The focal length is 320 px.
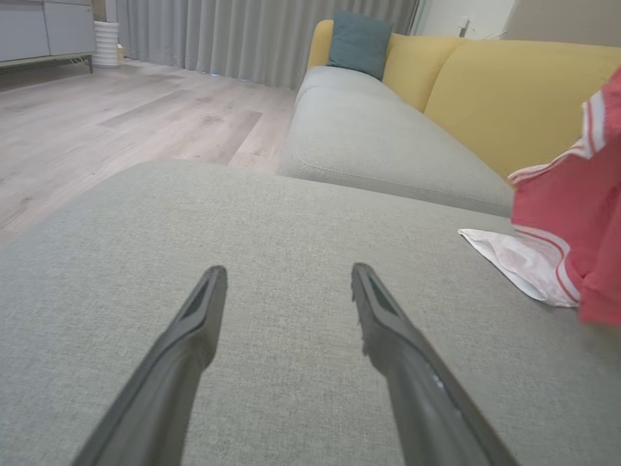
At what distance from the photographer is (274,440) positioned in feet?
0.575

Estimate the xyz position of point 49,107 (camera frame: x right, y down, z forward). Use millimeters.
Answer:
(-1463, -712, 1652)

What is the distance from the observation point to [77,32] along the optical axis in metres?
2.256

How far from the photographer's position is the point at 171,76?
9.840 feet

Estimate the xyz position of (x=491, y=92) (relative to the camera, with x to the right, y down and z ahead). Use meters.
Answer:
(0.583, -0.455, 1.066)

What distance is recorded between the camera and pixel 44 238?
281 millimetres

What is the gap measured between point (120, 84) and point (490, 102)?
2.560 meters

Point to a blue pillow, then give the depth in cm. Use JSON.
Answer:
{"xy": [359, 42], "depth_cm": 254.0}

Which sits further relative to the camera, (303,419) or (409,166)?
(409,166)

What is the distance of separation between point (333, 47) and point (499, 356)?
2.789 m

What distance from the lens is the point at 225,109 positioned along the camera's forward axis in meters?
2.282

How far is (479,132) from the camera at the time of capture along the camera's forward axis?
3.530ft

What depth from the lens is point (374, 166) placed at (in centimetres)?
69.6

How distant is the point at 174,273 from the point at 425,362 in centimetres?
23.8

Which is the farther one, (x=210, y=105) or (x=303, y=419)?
(x=210, y=105)

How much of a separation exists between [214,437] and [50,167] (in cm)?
136.4

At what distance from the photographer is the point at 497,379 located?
0.770 feet

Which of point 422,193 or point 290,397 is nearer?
point 290,397
